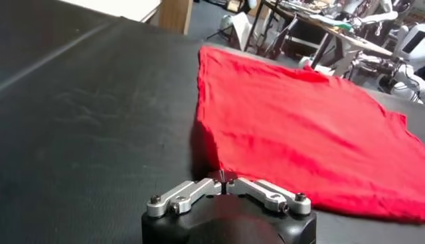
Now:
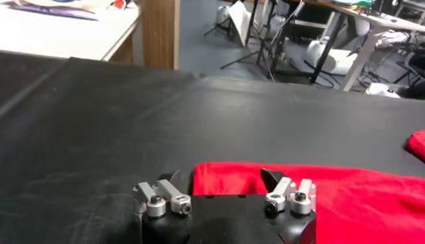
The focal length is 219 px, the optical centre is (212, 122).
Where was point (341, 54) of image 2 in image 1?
[325, 70]
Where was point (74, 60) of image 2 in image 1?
[123, 19]
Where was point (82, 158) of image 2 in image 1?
[137, 59]
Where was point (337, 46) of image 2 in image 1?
[324, 63]
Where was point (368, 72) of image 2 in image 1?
hidden
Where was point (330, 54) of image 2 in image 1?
[316, 69]
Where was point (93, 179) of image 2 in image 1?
[144, 66]
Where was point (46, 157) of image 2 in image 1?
[119, 54]
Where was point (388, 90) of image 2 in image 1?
hidden
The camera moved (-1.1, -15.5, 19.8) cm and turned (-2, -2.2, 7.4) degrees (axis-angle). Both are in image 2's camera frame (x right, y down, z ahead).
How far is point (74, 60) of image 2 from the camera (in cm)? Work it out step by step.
Match in image 1: (123, 19)
Lens distortion: small
With the camera's turn undone = (123, 19) rotated by (2, 2.2, -7.4) degrees = (118, 23)
Parallax in x = 118 - 74 = 44 px
Pixels from centre = 118 - 212 = -94 px
Depth = (focal length · move right - pixels from centre · move ahead) / parallax = (219 · (-1.1) - (-94) · 19.8) / 44 = (-240.9 - (-1861.2)) / 44 = 1620.3 / 44 = 36.8 cm
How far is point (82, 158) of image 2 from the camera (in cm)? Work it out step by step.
Match in image 1: (137, 59)
Lens distortion: small
With the camera's turn undone = (137, 59) rotated by (2, 2.2, -7.4) degrees = (138, 61)
Parallax in y = 61 - 158 = -97 px
Pixels from centre = 61 - 122 = -61 px
Depth = (focal length · move down - pixels from centre · move ahead) / parallax = (219 · (-15.5) - (-61) · 19.8) / (-97) = (-3394.5 - (-1207.8)) / (-97) = -2186.7 / (-97) = 22.5 cm
